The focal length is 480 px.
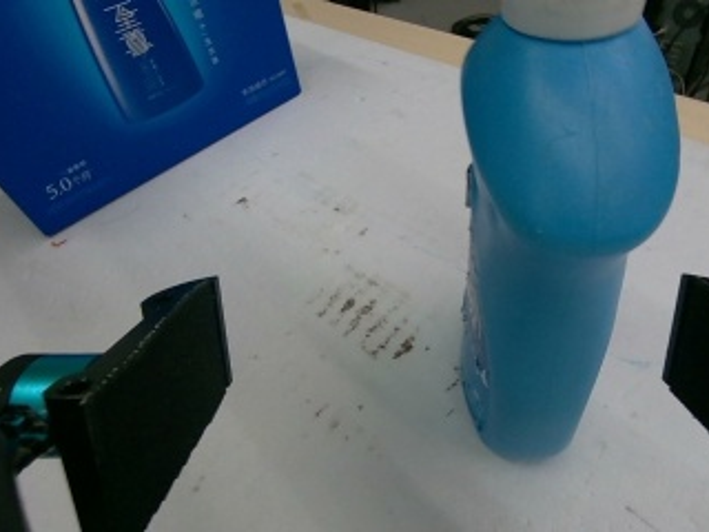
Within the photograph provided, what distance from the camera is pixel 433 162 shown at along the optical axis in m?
0.361

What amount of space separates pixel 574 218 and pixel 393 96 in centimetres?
35.9

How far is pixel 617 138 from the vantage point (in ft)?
0.330

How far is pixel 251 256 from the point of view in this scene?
32.7 centimetres

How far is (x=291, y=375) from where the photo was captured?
0.262 meters

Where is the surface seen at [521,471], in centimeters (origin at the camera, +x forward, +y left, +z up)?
(20.8, -7.5, -9.1)

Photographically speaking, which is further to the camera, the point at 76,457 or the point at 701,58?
the point at 701,58

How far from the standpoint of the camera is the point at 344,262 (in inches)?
12.17

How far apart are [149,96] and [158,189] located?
0.230 ft

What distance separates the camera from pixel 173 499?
0.752ft

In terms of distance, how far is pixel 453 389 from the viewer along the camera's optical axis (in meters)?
0.239

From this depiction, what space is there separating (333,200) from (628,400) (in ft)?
0.741

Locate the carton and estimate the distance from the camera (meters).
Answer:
[114,91], 0.353 meters

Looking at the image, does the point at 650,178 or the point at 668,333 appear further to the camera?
the point at 668,333

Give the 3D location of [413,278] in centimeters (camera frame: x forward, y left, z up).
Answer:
(29.1, -3.6, -0.7)

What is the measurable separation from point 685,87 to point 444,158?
1.510 m

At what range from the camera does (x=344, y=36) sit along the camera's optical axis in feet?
1.747

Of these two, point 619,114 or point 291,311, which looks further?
point 291,311
